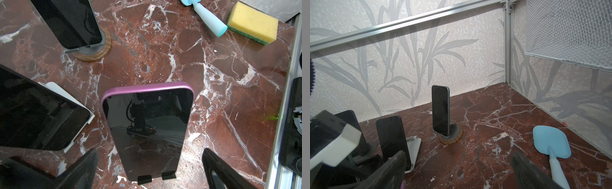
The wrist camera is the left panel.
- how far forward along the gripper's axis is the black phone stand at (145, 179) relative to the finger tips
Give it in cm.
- Something like 2.4cm.
